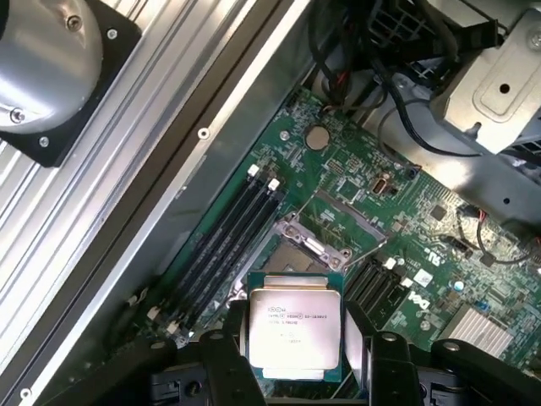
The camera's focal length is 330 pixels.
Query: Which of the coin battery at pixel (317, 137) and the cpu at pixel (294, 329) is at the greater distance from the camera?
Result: The coin battery.
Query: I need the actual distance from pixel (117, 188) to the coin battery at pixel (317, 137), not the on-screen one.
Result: 0.197 m.
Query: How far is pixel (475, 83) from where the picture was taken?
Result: 0.201 m.
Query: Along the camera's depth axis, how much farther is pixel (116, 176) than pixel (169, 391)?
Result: 0.230 m.
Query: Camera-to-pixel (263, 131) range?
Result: 0.292 m.
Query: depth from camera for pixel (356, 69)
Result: 0.296 m.
